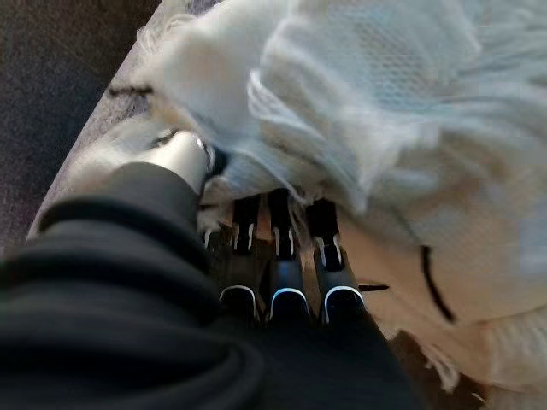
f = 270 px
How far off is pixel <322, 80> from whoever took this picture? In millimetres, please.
89 millimetres
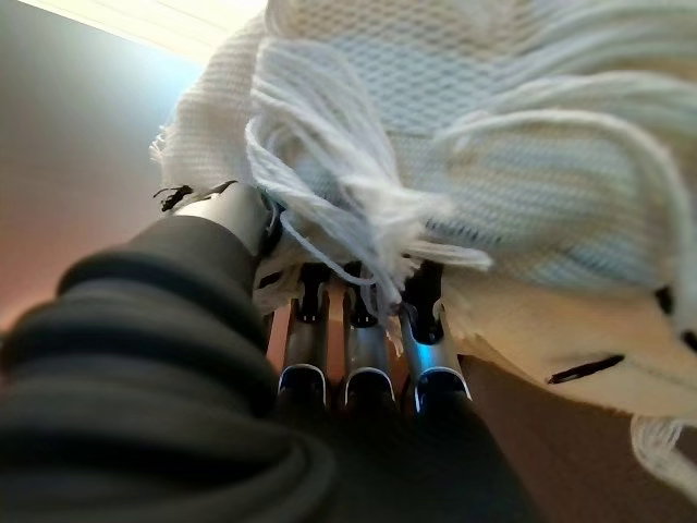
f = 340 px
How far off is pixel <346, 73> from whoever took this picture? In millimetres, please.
80 millimetres
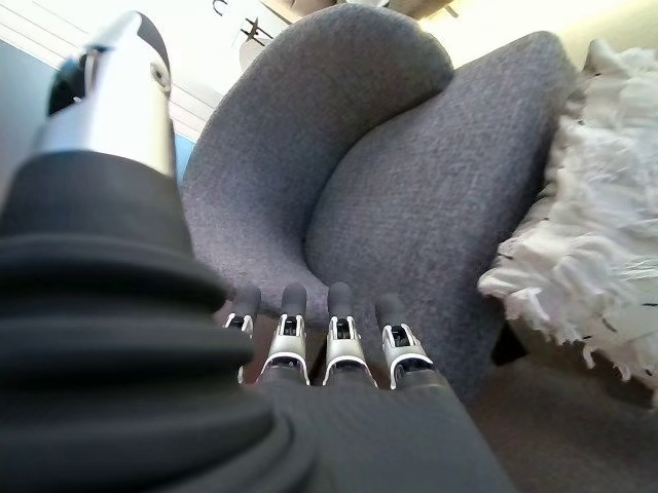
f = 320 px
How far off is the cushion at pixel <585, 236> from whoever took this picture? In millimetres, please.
381 millimetres
